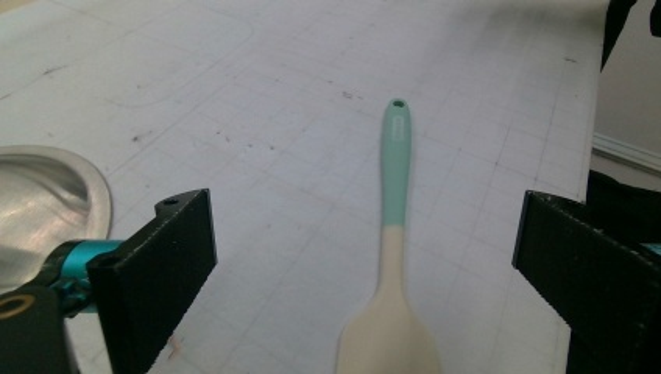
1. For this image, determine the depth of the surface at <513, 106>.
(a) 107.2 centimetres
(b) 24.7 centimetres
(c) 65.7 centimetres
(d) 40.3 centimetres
(b) 24.7 centimetres
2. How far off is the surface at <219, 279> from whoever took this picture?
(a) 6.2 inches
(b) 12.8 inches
(a) 6.2 inches
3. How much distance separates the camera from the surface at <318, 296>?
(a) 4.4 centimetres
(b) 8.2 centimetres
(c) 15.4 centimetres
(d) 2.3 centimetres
(c) 15.4 centimetres
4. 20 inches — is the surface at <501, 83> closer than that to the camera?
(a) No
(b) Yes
(b) Yes
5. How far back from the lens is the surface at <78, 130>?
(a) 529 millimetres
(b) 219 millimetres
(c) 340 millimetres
(b) 219 millimetres
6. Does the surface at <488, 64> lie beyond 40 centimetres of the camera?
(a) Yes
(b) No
(b) No
